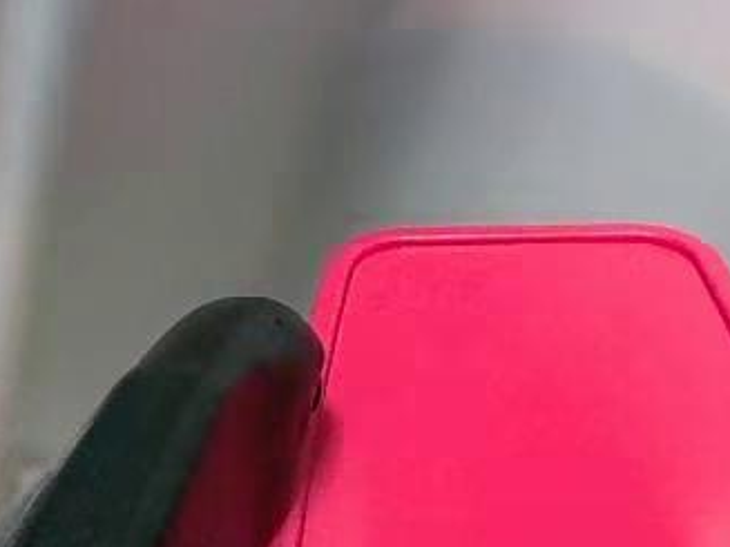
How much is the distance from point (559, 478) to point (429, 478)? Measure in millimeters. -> 13 millimeters.
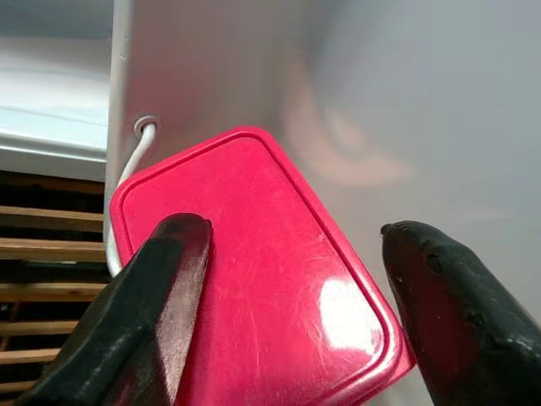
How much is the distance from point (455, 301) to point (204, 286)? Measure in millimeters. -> 64 millimeters.
